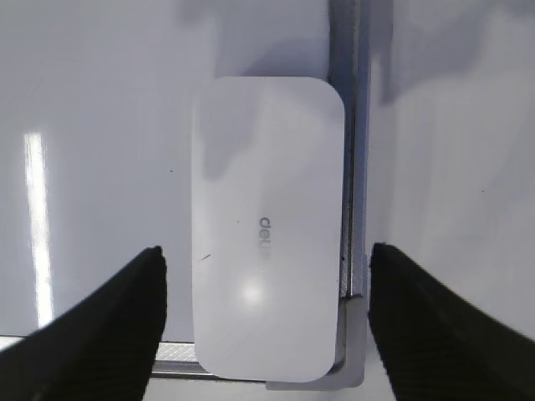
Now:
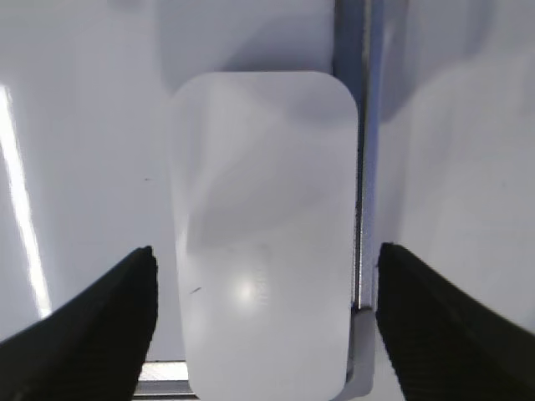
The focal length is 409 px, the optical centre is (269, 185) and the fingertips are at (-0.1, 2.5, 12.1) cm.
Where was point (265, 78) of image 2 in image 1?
[270, 81]
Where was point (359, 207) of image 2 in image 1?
[351, 202]
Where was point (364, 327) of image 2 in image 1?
[355, 314]
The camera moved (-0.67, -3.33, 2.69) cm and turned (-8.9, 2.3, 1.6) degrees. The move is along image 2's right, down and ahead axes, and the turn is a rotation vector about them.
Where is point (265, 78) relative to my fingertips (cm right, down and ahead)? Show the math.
In image 1: (270, 81)
Lens distortion: small
Corrected for the turn = (270, 81) rotated by (8.9, -2.3, -1.6) degrees = (249, 10)
Disparity in y = 10 - 78 = -68 px
Pixels from centre = 10 - 185 = -175 px
Depth = (focal length * move down - pixels from centre * move ahead) / disparity = (409 * (-3.33) - (-175) * 2.69) / (-68) = (-1361.97 - (-470.75)) / (-68) = -891.22 / (-68) = 13.1 cm
Right of the camera = (x - centre x) * depth / focal length = (265 - 269) * 13.1 / 409 = -0.1 cm
Down from the camera = (y - centre y) * depth / focal length = (78 - 185) * 13.1 / 409 = -3.4 cm
Offset = (right, down, depth) - fingertips = (-0.1, -3.4, 13.1) - (-0.1, 2.5, 12.1) = (0.0, -5.9, 1.0) cm
Between the fingers? no
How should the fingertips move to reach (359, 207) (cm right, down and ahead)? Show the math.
In image 1: (351, 202)
Lens distortion: small
Corrected for the turn = (351, 202) rotated by (8.9, -2.3, -1.6) degrees = (334, 136)
Disparity in y = 136 - 207 = -71 px
Pixels from centre = 136 - 185 = -49 px
Depth = (focal length * move down - pixels from centre * move ahead) / disparity = (409 * (-3.33) - (-49) * 2.69) / (-71) = (-1361.97 - (-131.81)) / (-71) = -1230.16 / (-71) = 17.3 cm
Right of the camera = (x - centre x) * depth / focal length = (359 - 269) * 17.3 / 409 = 3.8 cm
Down from the camera = (y - centre y) * depth / focal length = (207 - 185) * 17.3 / 409 = 0.9 cm
Offset = (right, down, depth) - fingertips = (3.8, 0.9, 17.3) - (-0.1, 2.5, 12.1) = (3.9, -1.6, 5.2) cm
Between the fingers? no
